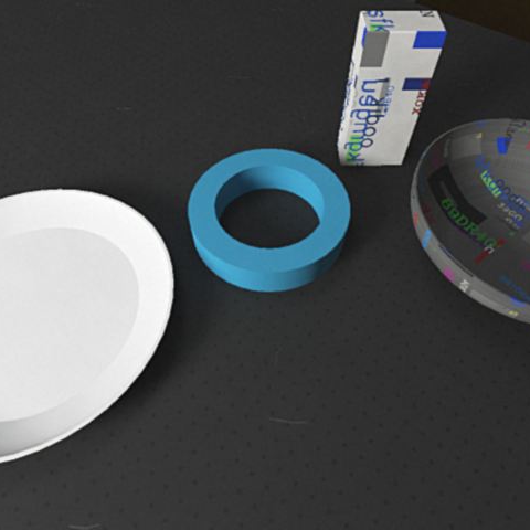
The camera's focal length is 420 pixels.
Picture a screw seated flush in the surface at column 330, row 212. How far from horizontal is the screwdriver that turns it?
Approximately 89 degrees.
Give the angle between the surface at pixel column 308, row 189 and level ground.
Approximately 90 degrees.
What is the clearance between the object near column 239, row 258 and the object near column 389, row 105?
Approximately 3 cm.
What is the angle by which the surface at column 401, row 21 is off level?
Approximately 0 degrees.
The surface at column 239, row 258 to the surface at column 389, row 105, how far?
Approximately 15 cm.
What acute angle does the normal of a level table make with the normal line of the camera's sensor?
Approximately 33 degrees.
